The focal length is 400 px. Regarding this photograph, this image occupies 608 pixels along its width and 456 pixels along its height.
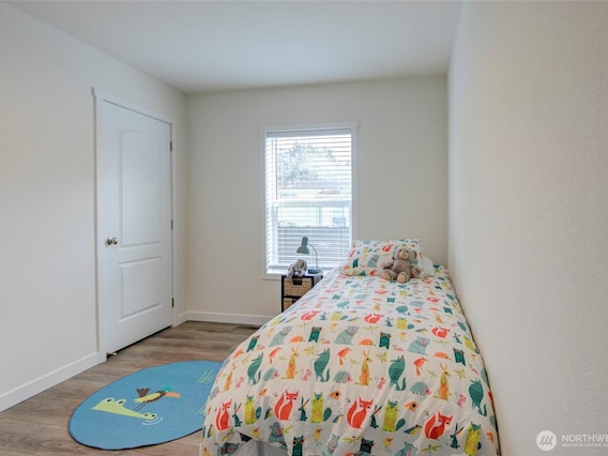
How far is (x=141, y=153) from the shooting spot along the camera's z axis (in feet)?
12.0

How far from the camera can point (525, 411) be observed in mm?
975

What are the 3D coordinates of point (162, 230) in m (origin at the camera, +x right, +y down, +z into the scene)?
(-1.43, 0.03, 4.00)

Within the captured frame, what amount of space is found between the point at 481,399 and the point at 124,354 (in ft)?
9.63

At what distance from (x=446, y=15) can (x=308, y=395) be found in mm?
2509

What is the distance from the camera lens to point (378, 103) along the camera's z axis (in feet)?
12.9

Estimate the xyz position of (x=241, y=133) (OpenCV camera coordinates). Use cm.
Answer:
(-67, -100, 424)

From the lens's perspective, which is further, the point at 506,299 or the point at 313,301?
the point at 313,301

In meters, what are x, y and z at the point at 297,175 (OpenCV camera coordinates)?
(-0.07, -0.55, 4.17)

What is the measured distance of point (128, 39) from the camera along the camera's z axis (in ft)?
9.66

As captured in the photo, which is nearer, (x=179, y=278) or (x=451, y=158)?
(x=451, y=158)

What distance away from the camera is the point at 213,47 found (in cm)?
311

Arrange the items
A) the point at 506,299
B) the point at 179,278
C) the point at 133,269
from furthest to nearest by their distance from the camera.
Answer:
the point at 179,278
the point at 133,269
the point at 506,299

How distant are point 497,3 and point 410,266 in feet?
6.44

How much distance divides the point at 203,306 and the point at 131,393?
1.83 metres

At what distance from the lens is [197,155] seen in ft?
14.3

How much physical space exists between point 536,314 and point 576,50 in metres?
0.53

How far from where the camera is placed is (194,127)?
4372 mm

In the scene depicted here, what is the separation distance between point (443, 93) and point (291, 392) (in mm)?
3290

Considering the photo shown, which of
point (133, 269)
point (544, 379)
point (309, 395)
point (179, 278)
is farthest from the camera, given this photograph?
point (179, 278)

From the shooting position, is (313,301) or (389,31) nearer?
(313,301)

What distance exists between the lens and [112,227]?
10.9 ft

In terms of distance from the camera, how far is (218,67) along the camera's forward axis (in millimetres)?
3557
